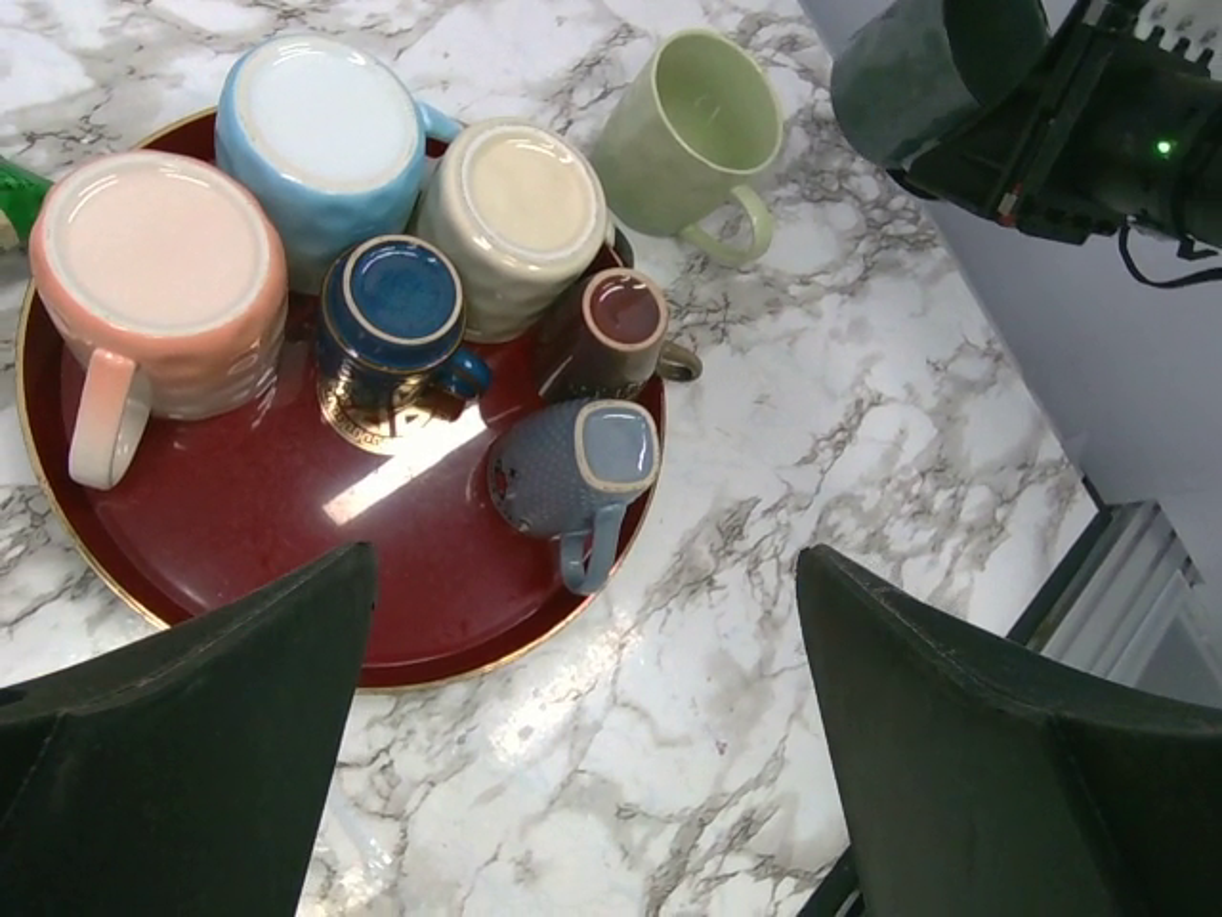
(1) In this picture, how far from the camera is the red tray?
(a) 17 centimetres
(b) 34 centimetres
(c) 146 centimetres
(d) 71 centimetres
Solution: b
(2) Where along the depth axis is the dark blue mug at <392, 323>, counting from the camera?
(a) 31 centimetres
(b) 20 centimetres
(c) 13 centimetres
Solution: a
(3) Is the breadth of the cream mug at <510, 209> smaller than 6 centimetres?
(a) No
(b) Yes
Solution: a
